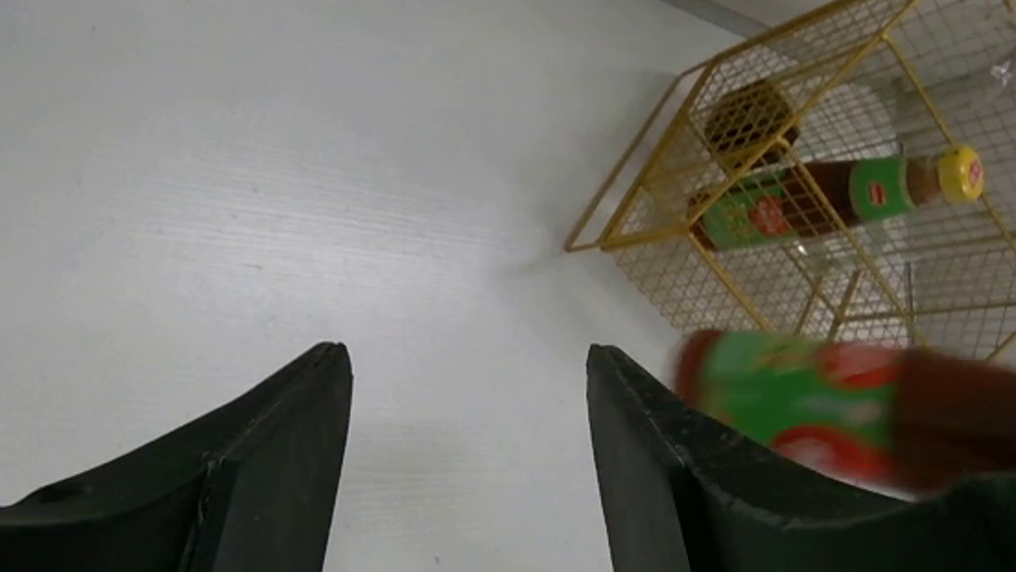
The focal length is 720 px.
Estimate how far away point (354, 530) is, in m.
0.42
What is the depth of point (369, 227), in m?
0.44
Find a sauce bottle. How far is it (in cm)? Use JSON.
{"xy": [915, 419], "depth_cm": 22.0}
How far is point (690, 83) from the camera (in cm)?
62.4
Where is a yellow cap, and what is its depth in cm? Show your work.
Position in the image: (959, 168)
Endpoints: (960, 146), (960, 202)
Size in the image = 202 - 146 = 56 px
Real size ~ 3.2 cm
Distance from the camera = focal length * real size / size in the image = 720 * 3.2 / 56 = 41.1 cm
